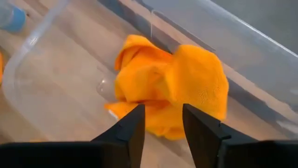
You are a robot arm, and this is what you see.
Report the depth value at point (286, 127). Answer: I'd estimate 25.3 cm.
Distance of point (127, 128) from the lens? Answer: I'd estimate 6.8 cm.
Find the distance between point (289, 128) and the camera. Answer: Its depth is about 25.2 cm.
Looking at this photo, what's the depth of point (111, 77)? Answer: I'd estimate 28.7 cm.
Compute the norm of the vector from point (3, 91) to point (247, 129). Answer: About 47.1 cm.
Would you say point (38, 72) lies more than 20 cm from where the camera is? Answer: Yes.
